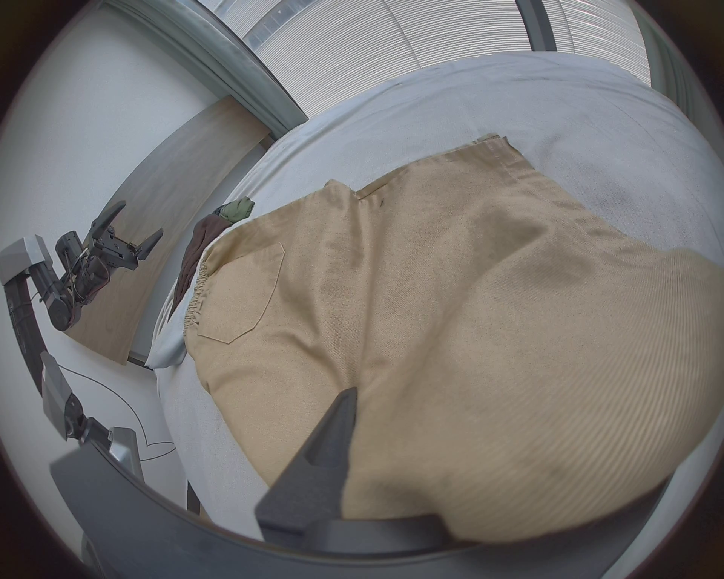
- From the camera, how far is the surface at (x=286, y=300)? Answer in cm. No need to be exact. Format: JSON
- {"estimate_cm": 19}
- From the camera, how far is the surface at (x=226, y=324)? Answer in cm. No need to be exact. Format: JSON
- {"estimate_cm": 20}
- From the camera, how far is the surface at (x=505, y=161)? Answer in cm. No need to be exact. Format: JSON
- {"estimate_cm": 12}
- From the camera, how far is the surface at (x=316, y=274)? Answer in cm. No need to be exact. Format: JSON
- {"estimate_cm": 16}
- From the camera, how far is the surface at (x=259, y=143)? Answer in cm. No need to be exact. Format: JSON
- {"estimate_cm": 99}
- From the camera, how far is the surface at (x=292, y=147)? Answer in cm. No need to be exact. Format: JSON
- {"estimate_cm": 58}
- Can you estimate how far the surface at (x=316, y=274) is from the surface at (x=259, y=143)? Answer in cm. No need to be exact. Format: JSON
- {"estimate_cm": 139}
